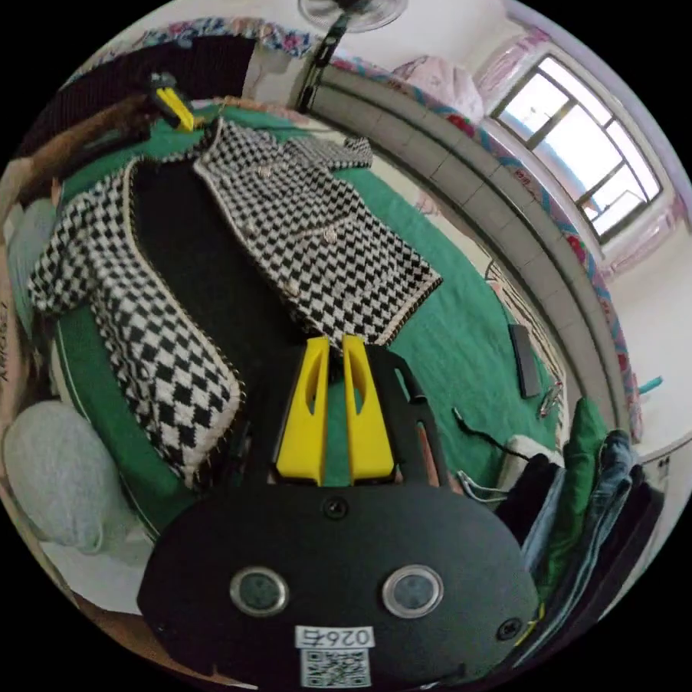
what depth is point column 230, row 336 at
~9.5 in
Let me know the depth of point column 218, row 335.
~9.2 in
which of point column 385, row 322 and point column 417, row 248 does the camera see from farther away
point column 417, row 248
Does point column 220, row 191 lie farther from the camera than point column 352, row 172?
no
